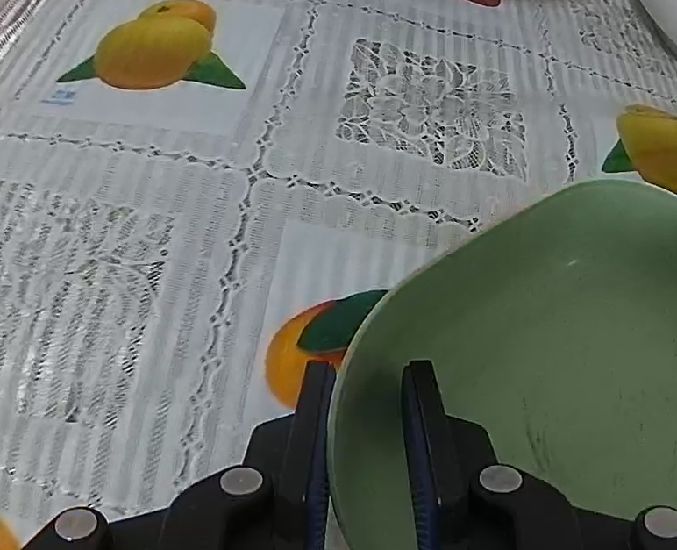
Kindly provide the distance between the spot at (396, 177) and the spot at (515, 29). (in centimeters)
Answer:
Approximately 13.5 cm.
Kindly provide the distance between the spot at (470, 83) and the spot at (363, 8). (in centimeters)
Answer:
Approximately 7.0 cm.
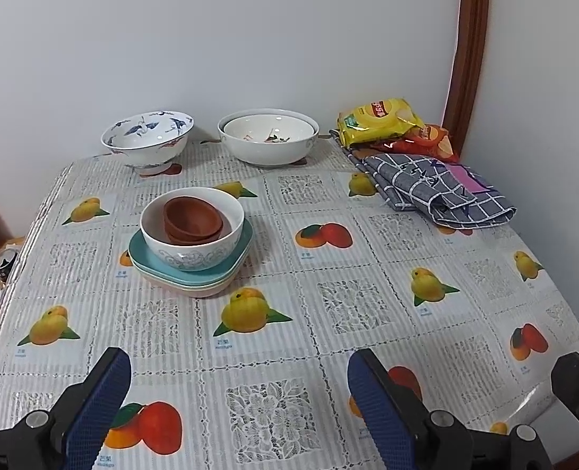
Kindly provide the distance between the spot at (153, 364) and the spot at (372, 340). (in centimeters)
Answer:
Approximately 23.9 cm.
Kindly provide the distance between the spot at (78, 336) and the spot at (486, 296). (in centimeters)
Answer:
Approximately 54.4 cm.
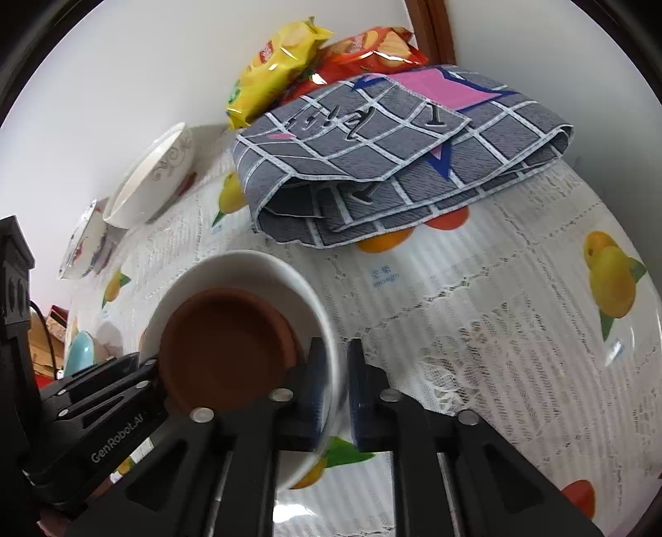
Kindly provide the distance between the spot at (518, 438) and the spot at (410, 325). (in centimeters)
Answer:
Approximately 9.4 cm.
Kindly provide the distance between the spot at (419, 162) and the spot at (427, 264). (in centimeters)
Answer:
Approximately 7.4 cm.
